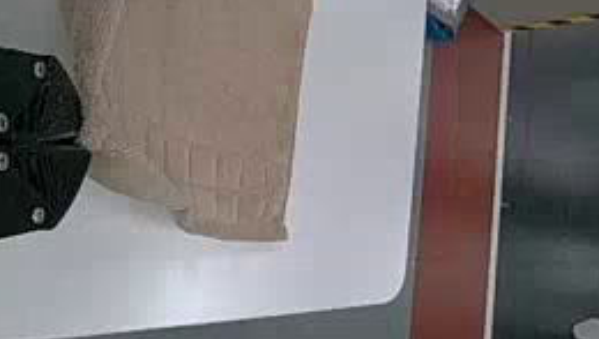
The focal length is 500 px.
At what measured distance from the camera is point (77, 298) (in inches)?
12.54

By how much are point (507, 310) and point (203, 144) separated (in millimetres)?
3200

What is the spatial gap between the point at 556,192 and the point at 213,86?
156.13 inches

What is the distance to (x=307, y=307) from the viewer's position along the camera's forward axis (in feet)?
1.612

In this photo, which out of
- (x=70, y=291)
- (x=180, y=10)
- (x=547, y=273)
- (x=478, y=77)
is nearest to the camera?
(x=70, y=291)

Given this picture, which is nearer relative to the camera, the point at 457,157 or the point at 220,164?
the point at 220,164

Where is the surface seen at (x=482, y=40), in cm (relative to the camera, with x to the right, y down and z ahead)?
(100.1, -71.5, 280.6)

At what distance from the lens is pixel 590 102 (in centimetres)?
455.6

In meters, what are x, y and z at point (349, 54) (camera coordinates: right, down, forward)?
(0.051, -0.123, 0.530)

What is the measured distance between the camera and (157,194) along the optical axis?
34.0 cm

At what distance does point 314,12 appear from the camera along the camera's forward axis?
0.485m

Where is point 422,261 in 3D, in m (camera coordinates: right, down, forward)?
(0.550, 0.414, 2.352)

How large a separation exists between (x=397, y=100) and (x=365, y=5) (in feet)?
0.393

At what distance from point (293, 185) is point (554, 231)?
12.606ft

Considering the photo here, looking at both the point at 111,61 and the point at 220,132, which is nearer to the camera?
the point at 111,61

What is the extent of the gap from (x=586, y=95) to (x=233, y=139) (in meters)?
4.812

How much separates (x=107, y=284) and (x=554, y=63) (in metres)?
4.064

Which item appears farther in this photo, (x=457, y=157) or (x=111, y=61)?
(x=457, y=157)

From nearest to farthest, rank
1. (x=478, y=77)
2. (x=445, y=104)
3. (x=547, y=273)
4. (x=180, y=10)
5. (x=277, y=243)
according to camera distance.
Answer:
(x=180, y=10) → (x=277, y=243) → (x=445, y=104) → (x=478, y=77) → (x=547, y=273)

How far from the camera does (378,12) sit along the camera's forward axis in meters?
0.570

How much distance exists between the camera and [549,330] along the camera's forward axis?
377.6cm

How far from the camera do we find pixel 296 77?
458mm

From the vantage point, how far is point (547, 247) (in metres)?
3.704
